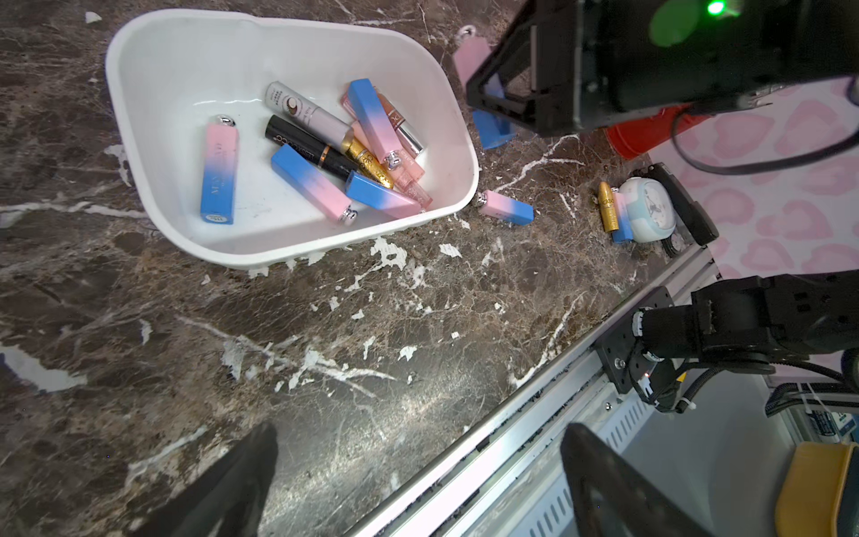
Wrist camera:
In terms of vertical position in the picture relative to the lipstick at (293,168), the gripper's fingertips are further down.
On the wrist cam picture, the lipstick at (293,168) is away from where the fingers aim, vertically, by 0.044 m up.
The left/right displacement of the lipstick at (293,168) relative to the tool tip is 0.104 m to the left.
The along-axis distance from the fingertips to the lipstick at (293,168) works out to 0.194 m.
